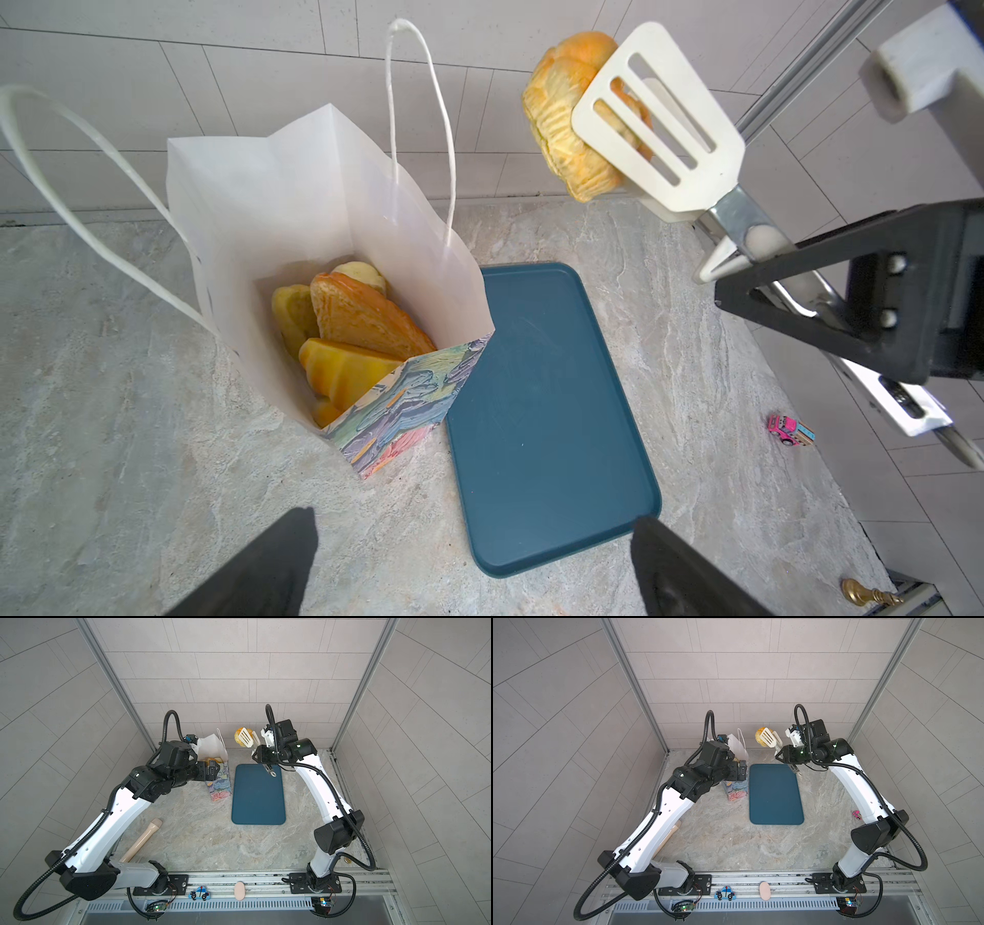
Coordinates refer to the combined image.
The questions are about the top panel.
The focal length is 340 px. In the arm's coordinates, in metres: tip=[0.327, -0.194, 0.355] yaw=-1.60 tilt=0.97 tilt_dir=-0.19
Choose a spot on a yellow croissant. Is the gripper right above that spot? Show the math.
Yellow croissant: at (341, 374)
Spot straight below the gripper: (402, 525)
Offset right in the image ≈ -0.066 m
Offset up in the image ≈ 0.099 m
Image right, in the arm's axes = (cos(yaw), sin(yaw)) = (cos(-1.60), sin(-1.60)) = (-0.029, -1.000)
Image up, in the arm's axes = (-sin(yaw), cos(yaw)) = (1.000, -0.029)
Move = offset right × image right + offset up × image up = -0.066 × (-0.029, -1.000) + 0.099 × (1.000, -0.029) = (0.101, 0.063) m
New position = tip + move = (0.327, -0.194) + (0.101, 0.063) = (0.428, -0.131) m
Distance to move = √(0.101² + 0.063²) = 0.119 m
Lined up (within 0.02 m)? 0.119 ≥ 0.02, so no
